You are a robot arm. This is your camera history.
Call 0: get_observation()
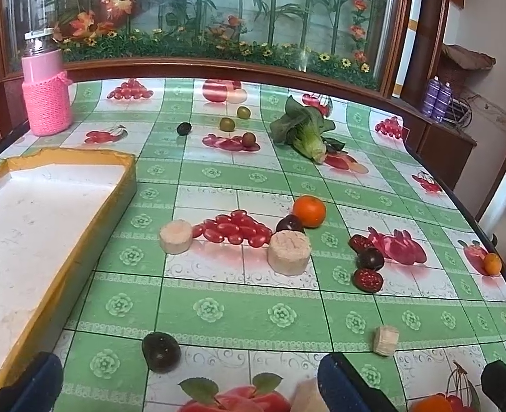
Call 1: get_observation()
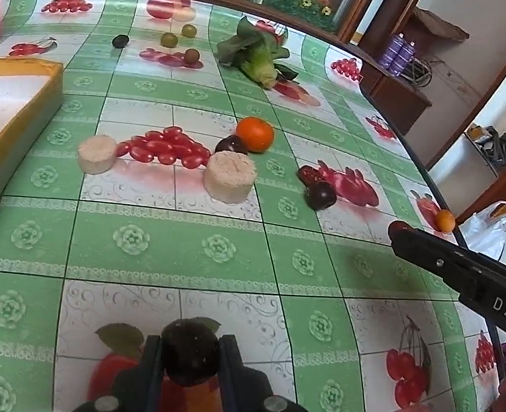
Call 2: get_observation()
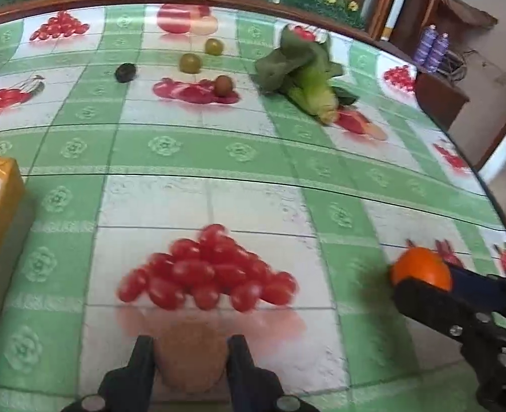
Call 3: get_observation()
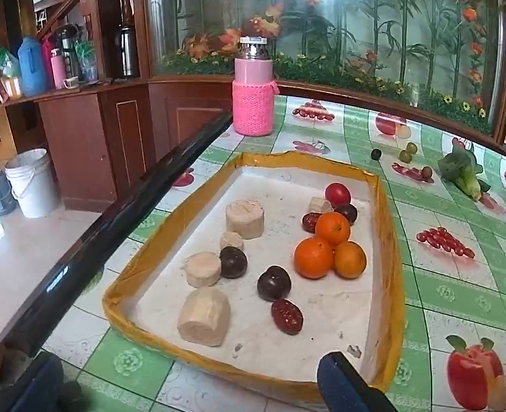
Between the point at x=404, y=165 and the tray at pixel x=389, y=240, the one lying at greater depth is the point at x=404, y=165.
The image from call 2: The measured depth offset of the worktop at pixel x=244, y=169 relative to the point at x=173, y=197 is 3.7 cm.
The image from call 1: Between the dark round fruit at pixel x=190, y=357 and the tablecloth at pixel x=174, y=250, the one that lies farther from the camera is the tablecloth.
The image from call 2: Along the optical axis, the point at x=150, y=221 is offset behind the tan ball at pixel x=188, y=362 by 7.3 cm.
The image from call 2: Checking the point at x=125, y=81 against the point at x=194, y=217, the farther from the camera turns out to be the point at x=125, y=81.
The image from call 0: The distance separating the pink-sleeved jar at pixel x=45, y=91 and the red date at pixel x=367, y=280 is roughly 50.2 cm.
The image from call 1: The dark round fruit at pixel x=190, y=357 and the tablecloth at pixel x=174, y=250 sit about 9.7 cm from each other.
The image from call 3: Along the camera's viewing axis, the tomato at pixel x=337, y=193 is 35.5 cm out.
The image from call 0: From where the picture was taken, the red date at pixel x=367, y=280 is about 26.2 cm away.
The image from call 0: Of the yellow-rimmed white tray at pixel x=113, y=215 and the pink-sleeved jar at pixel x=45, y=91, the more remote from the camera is the pink-sleeved jar.
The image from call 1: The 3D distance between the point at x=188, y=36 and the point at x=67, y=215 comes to 42.2 cm.
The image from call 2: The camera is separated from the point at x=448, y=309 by 10.9 cm.
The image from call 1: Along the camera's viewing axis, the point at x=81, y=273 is 15.0 cm out.
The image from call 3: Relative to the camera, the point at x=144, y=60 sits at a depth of 132.2 cm.
